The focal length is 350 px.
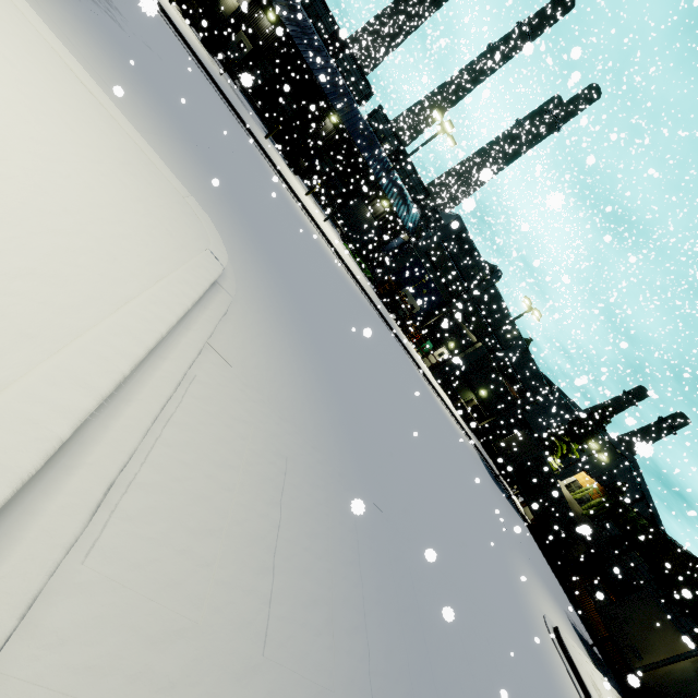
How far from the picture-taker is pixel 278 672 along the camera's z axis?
2.43 meters

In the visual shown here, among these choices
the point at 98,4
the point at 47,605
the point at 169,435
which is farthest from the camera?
the point at 98,4

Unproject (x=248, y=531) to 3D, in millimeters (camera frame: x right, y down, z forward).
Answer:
(-843, 1527, 2918)

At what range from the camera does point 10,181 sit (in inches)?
98.1

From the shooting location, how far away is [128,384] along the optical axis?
2.62m

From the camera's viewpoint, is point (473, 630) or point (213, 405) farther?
point (473, 630)

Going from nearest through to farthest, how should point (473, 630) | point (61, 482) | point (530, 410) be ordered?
point (61, 482) < point (473, 630) < point (530, 410)

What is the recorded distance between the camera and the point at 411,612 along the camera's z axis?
14.8 feet

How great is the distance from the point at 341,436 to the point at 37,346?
444 centimetres

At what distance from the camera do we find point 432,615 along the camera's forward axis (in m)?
4.96

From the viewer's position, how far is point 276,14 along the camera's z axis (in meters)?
26.2

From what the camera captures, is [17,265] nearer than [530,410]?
Yes

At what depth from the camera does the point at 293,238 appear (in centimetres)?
1247

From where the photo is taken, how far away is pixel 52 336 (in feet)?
6.92

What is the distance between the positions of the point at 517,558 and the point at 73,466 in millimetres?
17633

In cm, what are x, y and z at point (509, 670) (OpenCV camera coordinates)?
(296, 591, 643)

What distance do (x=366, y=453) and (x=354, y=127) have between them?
110ft

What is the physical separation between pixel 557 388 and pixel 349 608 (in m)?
72.1

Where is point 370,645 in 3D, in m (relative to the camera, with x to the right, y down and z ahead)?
(0.21, 2.91, 3.43)

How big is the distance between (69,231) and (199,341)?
1.44m

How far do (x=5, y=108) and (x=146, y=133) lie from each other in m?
3.62

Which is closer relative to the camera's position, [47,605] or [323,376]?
[47,605]

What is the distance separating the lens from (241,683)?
7.12ft
